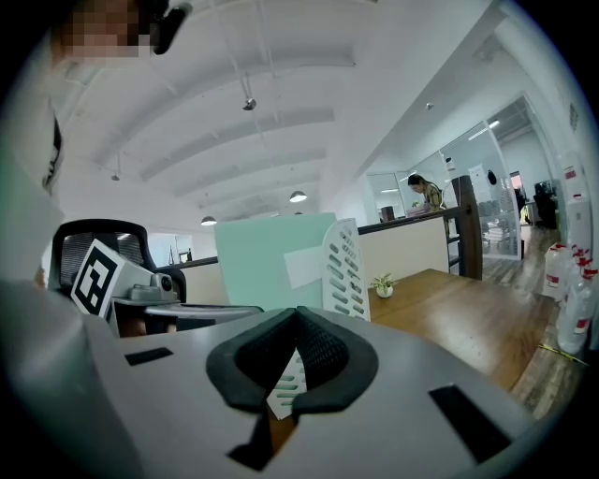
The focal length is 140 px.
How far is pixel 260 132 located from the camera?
215.5 cm

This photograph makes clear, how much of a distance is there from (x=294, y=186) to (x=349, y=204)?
2.745 meters

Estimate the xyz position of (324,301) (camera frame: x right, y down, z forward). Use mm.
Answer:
(42, 107, 220)

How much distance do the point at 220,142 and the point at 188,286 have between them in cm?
346.5

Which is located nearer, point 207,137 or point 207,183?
point 207,137

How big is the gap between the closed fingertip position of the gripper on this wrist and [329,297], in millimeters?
143

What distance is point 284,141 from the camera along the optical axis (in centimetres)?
326.3

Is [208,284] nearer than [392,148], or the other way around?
[208,284]

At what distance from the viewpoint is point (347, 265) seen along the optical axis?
0.261 m

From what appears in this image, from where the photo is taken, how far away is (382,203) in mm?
3473

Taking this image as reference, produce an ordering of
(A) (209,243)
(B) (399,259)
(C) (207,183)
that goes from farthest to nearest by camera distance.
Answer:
(A) (209,243) → (C) (207,183) → (B) (399,259)

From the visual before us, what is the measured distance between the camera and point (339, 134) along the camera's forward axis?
2755 mm

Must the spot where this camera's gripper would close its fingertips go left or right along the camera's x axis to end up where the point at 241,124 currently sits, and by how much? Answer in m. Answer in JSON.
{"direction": "left", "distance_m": 1.245}

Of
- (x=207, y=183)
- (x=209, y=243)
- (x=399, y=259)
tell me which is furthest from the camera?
(x=209, y=243)

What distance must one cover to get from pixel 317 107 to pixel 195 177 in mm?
3916

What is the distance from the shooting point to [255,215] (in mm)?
6694

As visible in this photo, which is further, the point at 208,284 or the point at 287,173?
the point at 287,173

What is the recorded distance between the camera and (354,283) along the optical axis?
0.262 metres

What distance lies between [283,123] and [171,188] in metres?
4.091

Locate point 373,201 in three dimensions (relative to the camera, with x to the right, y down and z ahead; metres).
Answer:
(1.763, -0.832, 3.040)

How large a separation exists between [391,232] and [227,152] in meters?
4.021

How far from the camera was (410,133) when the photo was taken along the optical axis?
197.0cm

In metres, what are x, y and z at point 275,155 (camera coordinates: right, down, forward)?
(-0.667, -2.357, 3.742)

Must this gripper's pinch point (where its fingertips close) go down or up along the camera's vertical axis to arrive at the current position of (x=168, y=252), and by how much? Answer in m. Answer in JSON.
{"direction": "down", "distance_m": 0.593}

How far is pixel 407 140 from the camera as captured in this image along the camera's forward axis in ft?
7.164

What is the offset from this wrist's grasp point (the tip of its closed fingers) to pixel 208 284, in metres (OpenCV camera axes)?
(-0.461, 0.195, 0.534)

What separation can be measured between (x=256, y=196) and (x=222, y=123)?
11.724 feet
